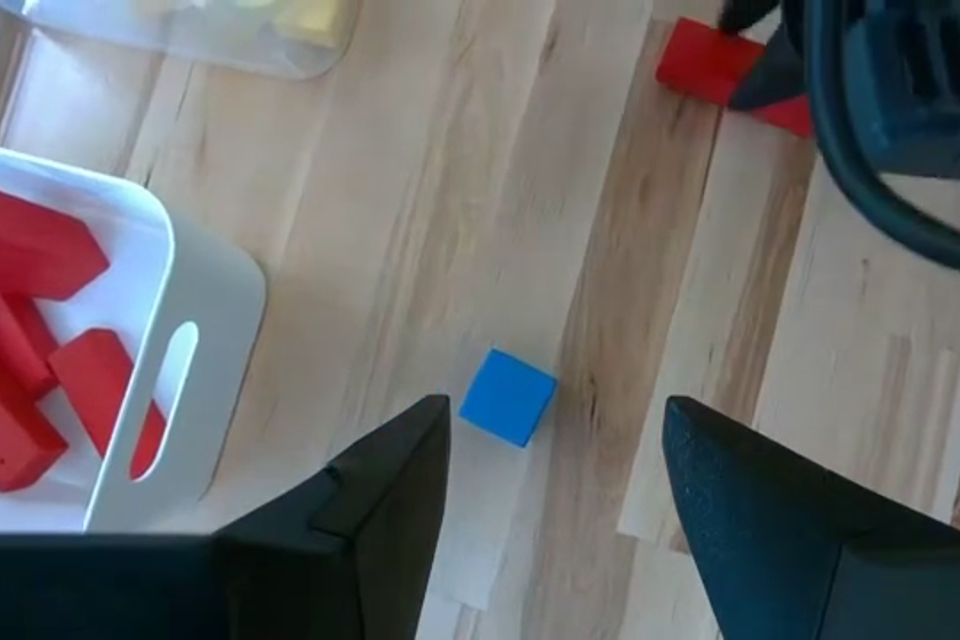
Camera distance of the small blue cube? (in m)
0.227
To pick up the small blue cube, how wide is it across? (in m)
0.029
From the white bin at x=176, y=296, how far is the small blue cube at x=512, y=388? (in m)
0.123
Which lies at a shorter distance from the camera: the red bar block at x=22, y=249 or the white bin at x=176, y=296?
white bin
